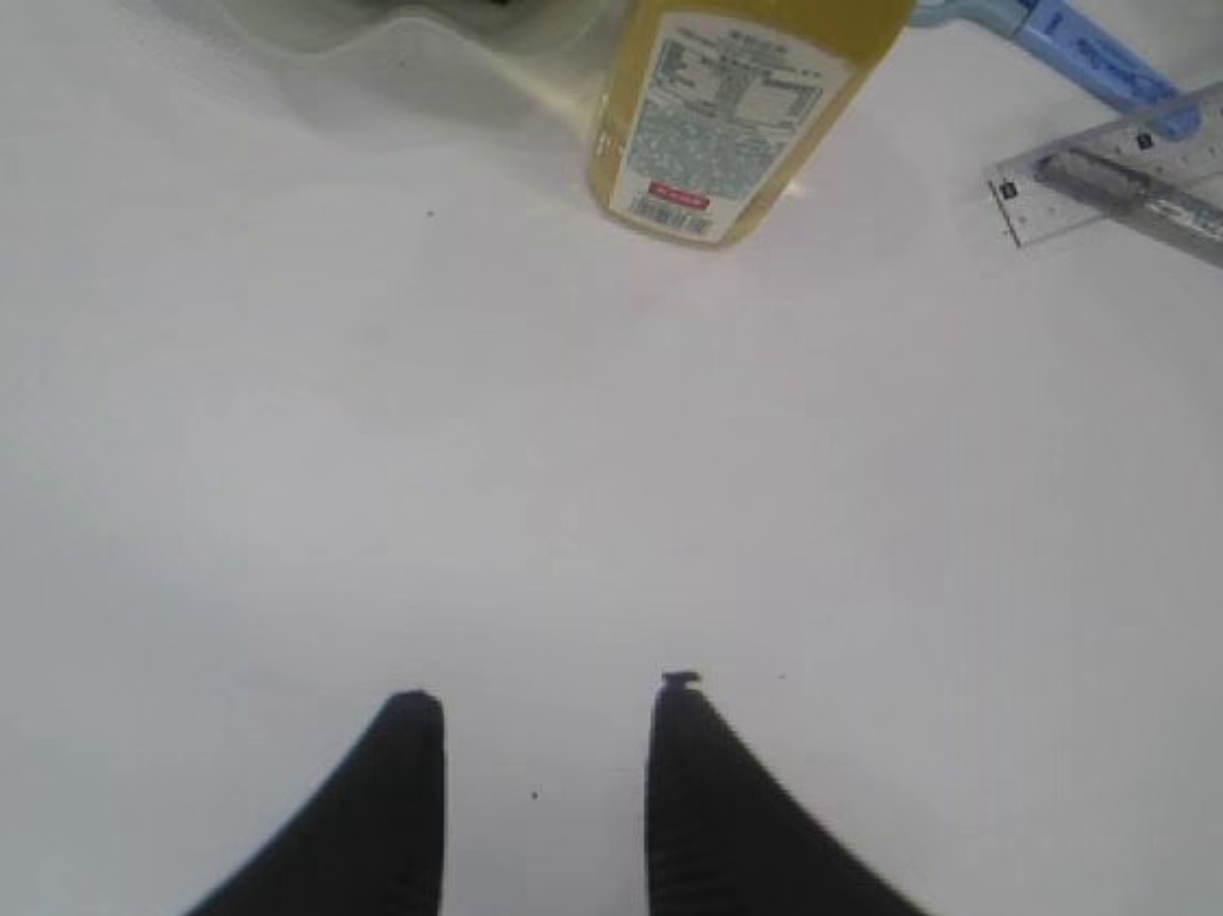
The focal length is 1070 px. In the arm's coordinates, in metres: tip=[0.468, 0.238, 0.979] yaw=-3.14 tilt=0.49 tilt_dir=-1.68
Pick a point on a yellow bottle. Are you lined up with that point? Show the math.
Yellow bottle: pixel (727, 88)
Going straight down, the gripper lands at: (493, 670)
Gap right in the image ≈ 0.049 m
Gap up in the image ≈ 0.139 m
Image right, in the arm's axes = (cos(yaw), sin(yaw)) = (cos(-3.14), sin(-3.14)) = (-1.000, -0.002)
Image up, in the arm's axes = (-sin(yaw), cos(yaw)) = (0.002, -1.000)
Move = gap right × image right + gap up × image up = 0.049 × (-1.000, -0.002) + 0.139 × (0.002, -1.000) = (-0.049, -0.139) m
Target = tip + move = (0.468, 0.238) + (-0.049, -0.139) = (0.419, 0.099) m
Length of the move = √((-0.049)² + (-0.139)²) = 0.147 m
Lined up (within 0.02 m)? 0.147 ≥ 0.02, so no
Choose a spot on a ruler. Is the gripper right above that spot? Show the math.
Ruler: pixel (1036, 212)
Going straight down, the gripper lands at: (493, 670)
Gap right in the image ≈ 0.178 m
Gap up in the image ≈ 0.153 m
Image right, in the arm's axes = (cos(yaw), sin(yaw)) = (cos(-3.14), sin(-3.14)) = (-1.000, -0.002)
Image up, in the arm's axes = (-sin(yaw), cos(yaw)) = (0.002, -1.000)
Move = gap right × image right + gap up × image up = 0.178 × (-1.000, -0.002) + 0.153 × (0.002, -1.000) = (-0.178, -0.153) m
Target = tip + move = (0.468, 0.238) + (-0.178, -0.153) = (0.290, 0.085) m
Length of the move = √((-0.178)² + (-0.153)²) = 0.235 m
Lined up (within 0.02 m)? 0.235 ≥ 0.02, so no
